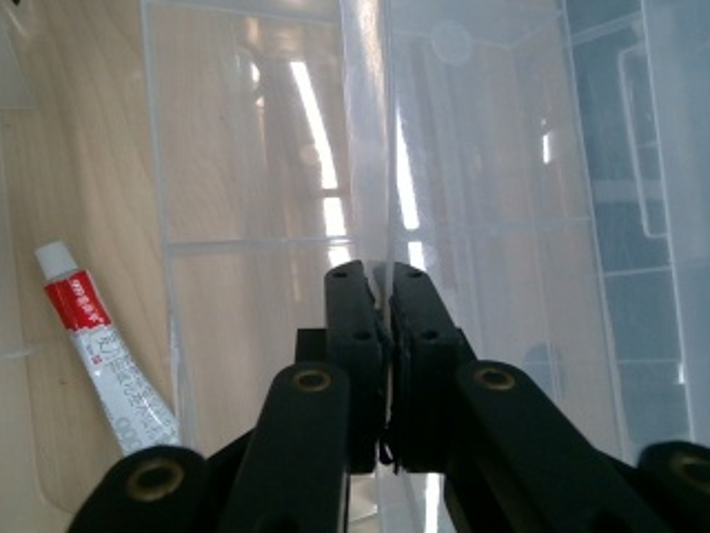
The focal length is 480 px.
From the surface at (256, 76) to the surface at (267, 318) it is 149 millimeters.
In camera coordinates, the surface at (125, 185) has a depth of 258 millimeters.
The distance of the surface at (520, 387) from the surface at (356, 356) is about 25 millimeters.
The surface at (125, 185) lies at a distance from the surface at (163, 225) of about 29 millimeters.
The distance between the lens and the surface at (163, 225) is 265 millimeters.
